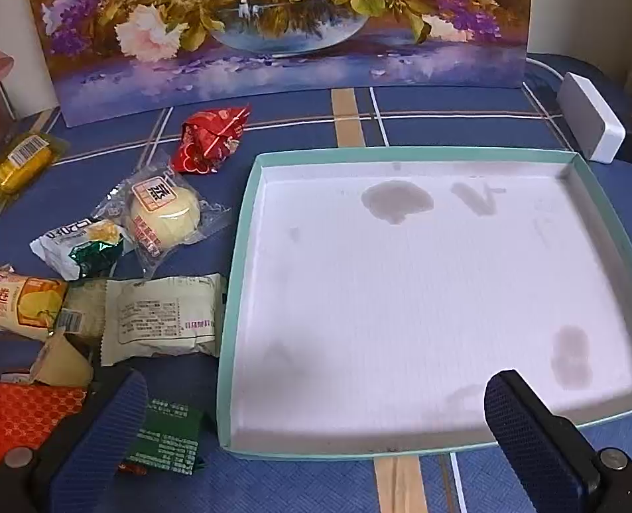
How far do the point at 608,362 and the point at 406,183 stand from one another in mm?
215

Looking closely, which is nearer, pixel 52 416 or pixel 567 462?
pixel 567 462

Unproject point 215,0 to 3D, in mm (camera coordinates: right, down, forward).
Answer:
(-106, -273, 362)

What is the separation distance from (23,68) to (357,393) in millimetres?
620

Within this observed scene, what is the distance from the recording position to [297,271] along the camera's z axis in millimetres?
286

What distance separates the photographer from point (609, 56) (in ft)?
1.541

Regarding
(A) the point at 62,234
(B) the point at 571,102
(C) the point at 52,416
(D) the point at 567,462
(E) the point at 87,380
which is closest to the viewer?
(D) the point at 567,462

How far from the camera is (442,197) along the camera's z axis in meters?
0.321

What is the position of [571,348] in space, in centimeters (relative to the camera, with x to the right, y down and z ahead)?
(17.3, 6.3, 23.1)

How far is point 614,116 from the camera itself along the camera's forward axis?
0.318 metres

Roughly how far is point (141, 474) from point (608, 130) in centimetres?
47.8

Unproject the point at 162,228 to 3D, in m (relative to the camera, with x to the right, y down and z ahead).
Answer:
(-0.110, -0.019, 0.275)

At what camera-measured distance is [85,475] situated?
0.217 feet

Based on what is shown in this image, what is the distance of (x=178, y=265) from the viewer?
0.988ft

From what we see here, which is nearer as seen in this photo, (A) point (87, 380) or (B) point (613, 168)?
(A) point (87, 380)

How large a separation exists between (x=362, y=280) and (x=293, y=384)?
0.282ft

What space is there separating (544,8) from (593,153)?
27.8 cm

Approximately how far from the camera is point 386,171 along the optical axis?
13.12 inches

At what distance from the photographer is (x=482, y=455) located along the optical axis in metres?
0.202

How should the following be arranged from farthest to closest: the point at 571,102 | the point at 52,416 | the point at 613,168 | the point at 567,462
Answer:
the point at 571,102 > the point at 613,168 > the point at 52,416 > the point at 567,462

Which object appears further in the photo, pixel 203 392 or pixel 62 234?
pixel 62 234

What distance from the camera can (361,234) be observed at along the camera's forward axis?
0.992ft

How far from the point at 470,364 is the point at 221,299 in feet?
0.556
